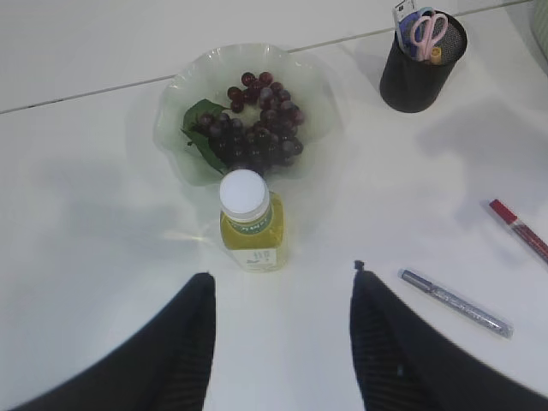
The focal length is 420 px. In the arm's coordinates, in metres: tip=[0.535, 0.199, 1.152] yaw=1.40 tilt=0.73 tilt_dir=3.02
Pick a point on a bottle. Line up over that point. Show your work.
Bottle: at (249, 224)
Going straight down, the gripper lands at: (289, 341)
Error right in the image ≈ -0.032 m
Error up in the image ≈ 0.087 m
Image right, in the arm's axes = (cos(yaw), sin(yaw)) = (cos(1.40), sin(1.40)) = (0.170, 0.985)
Image up, in the arm's axes = (-sin(yaw), cos(yaw)) = (-0.985, 0.170)
Move = error right × image right + error up × image up = -0.032 × (0.170, 0.985) + 0.087 × (-0.985, 0.170) = (-0.091, -0.017) m
Target = tip + move = (0.535, 0.199) + (-0.091, -0.017) = (0.444, 0.182) m
Length of the move = √((-0.091)² + (-0.017)²) = 0.093 m
Lined up before moving (within 0.02 m)? 0.093 ≥ 0.02, so no
